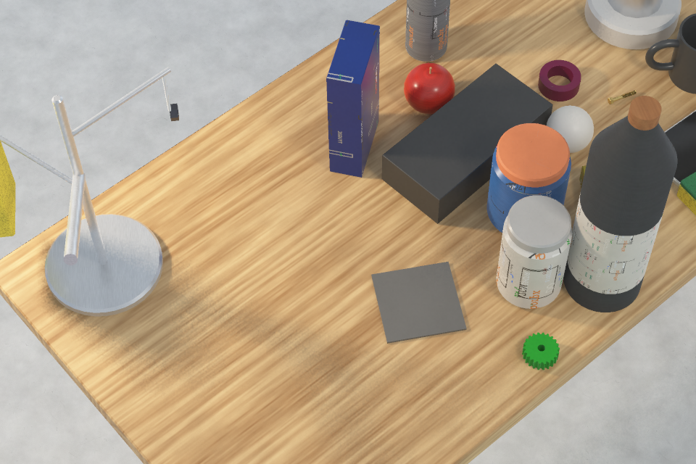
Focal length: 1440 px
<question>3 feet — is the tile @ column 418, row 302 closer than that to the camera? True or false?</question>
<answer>false</answer>
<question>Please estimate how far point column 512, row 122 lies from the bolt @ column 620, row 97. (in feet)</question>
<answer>0.5 feet</answer>
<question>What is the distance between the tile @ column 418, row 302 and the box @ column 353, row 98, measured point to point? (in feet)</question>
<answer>0.8 feet</answer>
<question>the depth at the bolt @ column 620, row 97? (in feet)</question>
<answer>5.8 feet</answer>
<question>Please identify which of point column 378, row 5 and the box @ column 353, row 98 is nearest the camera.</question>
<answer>the box @ column 353, row 98</answer>
